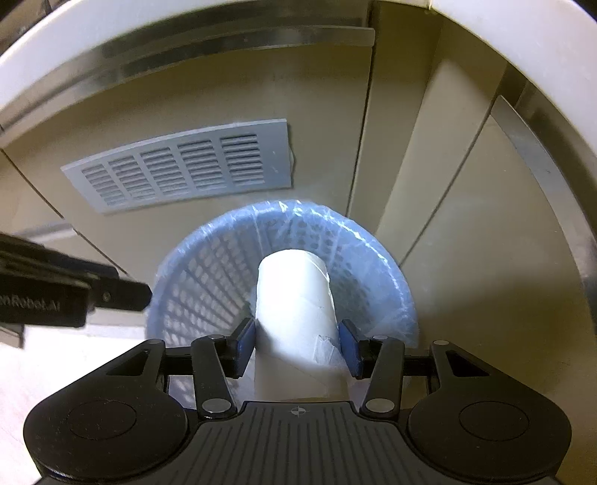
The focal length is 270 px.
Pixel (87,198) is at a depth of 24 cm.
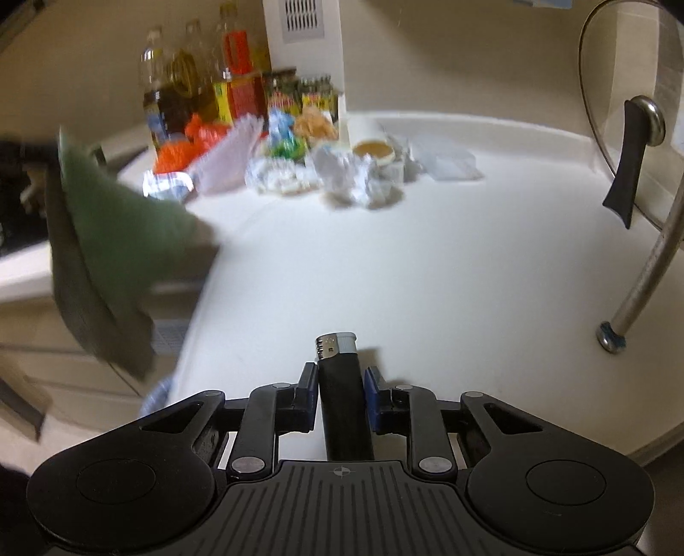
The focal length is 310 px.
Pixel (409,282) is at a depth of 24 cm.
